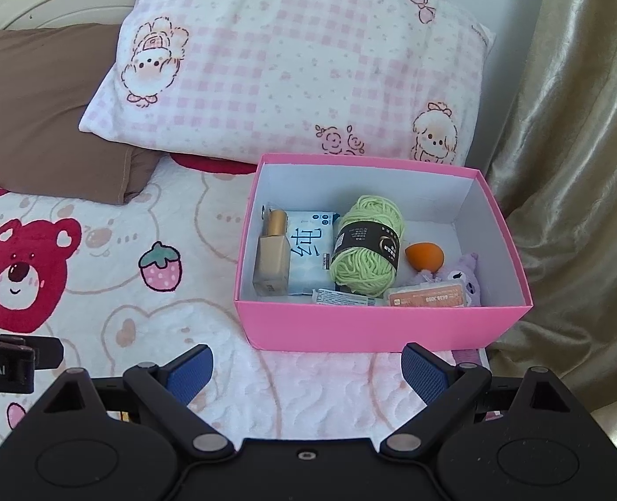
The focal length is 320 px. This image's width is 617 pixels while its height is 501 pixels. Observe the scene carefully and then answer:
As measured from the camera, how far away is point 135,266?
1.326 feet

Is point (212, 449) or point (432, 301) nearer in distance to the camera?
point (212, 449)

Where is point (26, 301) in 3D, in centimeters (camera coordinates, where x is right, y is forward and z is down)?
(-42.2, 34.8, 6.7)

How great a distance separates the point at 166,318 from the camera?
0.36m

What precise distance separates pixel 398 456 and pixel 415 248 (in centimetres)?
37.8

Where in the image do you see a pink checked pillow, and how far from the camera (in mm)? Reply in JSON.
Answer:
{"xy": [292, 71], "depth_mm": 454}

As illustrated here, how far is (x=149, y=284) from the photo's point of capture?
0.39 metres

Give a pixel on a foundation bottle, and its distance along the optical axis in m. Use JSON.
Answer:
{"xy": [273, 255], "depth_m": 0.374}

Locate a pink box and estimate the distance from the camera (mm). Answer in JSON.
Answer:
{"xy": [380, 326], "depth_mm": 292}

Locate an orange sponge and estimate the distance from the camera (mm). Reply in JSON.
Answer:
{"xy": [425, 255], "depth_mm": 395}

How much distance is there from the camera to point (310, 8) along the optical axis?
413 mm

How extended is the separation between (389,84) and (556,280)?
497 millimetres

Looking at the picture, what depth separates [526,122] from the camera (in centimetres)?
51.1

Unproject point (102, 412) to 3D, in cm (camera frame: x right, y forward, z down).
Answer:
(-4.8, 5.7, 3.6)

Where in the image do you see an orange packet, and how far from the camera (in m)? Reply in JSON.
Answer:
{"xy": [429, 297], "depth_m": 0.328}

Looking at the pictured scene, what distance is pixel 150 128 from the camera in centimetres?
43.0

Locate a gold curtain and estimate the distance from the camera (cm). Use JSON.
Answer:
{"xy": [574, 190], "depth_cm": 44.3}

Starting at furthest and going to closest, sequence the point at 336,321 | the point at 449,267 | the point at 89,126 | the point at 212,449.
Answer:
the point at 89,126 → the point at 449,267 → the point at 336,321 → the point at 212,449

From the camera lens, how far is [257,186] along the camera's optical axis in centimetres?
35.7

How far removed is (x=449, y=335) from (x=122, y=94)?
550mm

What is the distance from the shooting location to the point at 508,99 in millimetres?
635

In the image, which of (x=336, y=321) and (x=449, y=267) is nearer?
(x=336, y=321)

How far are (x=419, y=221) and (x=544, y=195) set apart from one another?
30.1 cm
